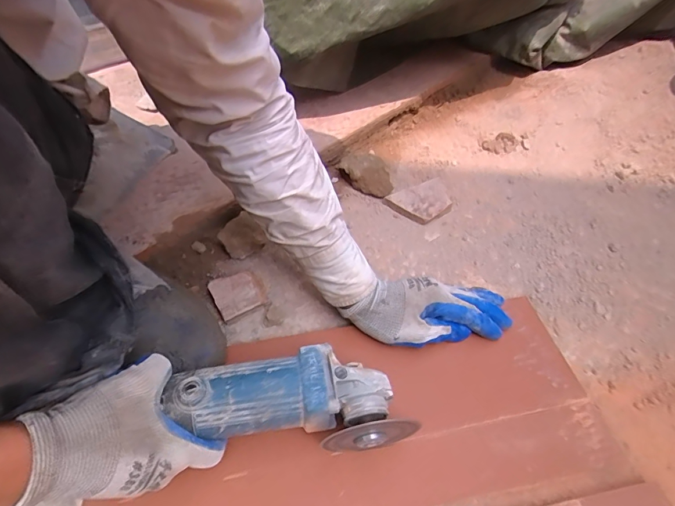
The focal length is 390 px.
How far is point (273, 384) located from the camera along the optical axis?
339 mm

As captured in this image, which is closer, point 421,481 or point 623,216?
point 421,481

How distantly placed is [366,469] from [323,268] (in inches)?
7.76

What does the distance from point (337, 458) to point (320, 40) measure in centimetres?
52.1

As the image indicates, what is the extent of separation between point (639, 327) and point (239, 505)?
19.51 inches

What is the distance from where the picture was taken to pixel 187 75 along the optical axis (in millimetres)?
273

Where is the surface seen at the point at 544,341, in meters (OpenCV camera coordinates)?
(0.241, 0.103, 0.457)

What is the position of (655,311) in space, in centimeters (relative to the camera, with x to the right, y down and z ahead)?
(41.1, 7.6, 50.7)

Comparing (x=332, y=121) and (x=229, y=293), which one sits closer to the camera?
(x=229, y=293)

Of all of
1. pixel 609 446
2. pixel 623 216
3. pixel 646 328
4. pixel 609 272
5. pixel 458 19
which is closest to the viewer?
pixel 609 446

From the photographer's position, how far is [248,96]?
0.311m

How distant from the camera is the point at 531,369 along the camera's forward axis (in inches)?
17.00

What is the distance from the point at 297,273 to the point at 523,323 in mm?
289

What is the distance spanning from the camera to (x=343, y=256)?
1.343 ft

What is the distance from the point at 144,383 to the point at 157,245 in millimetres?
244

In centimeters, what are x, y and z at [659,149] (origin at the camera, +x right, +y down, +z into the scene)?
(60.9, -19.6, 74.2)

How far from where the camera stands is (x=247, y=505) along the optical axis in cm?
35.1

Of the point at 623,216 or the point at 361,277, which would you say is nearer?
the point at 361,277

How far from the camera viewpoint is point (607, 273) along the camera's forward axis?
54.4cm

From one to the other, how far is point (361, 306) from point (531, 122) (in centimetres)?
59.0

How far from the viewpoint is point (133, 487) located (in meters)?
0.295

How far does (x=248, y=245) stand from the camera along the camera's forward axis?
52.3 centimetres

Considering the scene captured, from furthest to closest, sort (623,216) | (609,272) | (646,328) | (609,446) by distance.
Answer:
(623,216) > (609,272) > (646,328) > (609,446)
